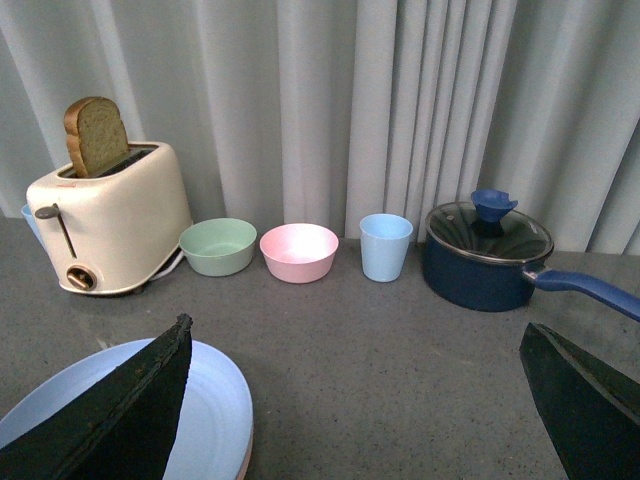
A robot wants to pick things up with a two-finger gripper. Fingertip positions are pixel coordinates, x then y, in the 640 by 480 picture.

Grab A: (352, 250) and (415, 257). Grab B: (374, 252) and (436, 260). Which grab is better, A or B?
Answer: A

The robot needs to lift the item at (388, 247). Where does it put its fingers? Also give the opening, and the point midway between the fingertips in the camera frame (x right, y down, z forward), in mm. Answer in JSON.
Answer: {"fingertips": [[353, 250], [414, 258]], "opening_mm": 85, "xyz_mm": [88, 13, 557]}

